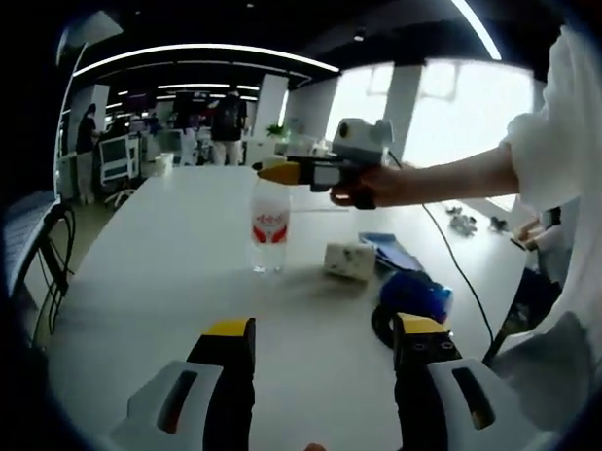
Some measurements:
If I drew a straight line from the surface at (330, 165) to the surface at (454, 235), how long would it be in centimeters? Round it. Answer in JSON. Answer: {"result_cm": 72}
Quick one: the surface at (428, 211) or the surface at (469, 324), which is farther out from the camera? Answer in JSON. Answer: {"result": "surface at (428, 211)"}
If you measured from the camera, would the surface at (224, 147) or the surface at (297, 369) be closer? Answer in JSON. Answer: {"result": "surface at (297, 369)"}
